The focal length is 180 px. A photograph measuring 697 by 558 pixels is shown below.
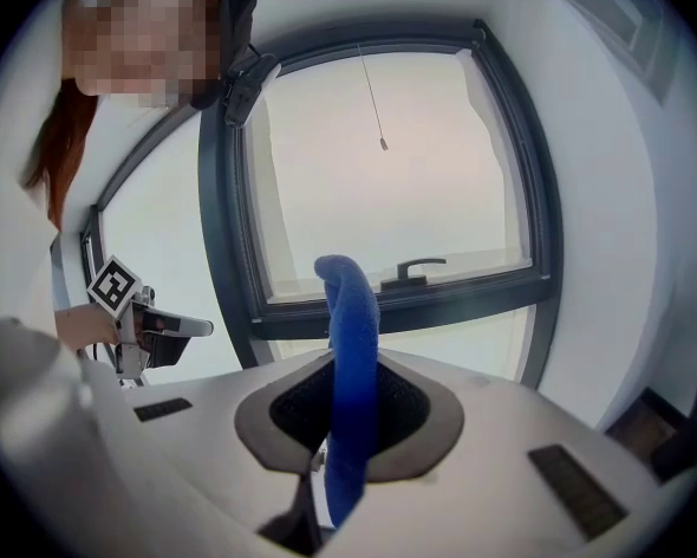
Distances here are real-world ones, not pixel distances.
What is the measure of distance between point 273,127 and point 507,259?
2.639 feet

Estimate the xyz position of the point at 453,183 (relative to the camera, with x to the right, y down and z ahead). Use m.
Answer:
(0.272, -0.244, 0.383)

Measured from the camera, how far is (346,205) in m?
0.44

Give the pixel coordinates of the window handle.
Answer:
(404,271)

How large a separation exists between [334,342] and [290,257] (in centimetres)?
45.3

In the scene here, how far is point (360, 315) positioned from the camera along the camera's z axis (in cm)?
8.9

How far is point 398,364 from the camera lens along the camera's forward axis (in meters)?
0.08

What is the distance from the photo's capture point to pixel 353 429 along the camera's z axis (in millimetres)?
77

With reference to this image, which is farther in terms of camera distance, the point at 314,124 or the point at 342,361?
the point at 314,124

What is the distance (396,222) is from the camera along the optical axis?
435 mm

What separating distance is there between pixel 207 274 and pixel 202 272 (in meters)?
0.03

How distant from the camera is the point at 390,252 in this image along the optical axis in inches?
17.98

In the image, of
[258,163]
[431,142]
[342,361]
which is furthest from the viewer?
[258,163]

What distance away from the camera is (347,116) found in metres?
0.38

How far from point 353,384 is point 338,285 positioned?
5.6 cm

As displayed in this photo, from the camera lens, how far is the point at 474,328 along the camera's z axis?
0.46 m

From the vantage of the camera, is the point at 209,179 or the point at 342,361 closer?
the point at 342,361

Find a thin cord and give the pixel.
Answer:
[373,102]

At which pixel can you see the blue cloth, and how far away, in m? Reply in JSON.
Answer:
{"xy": [353, 316], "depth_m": 0.089}

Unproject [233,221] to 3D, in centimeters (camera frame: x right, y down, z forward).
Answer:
(-30.5, -14.6, 41.0)
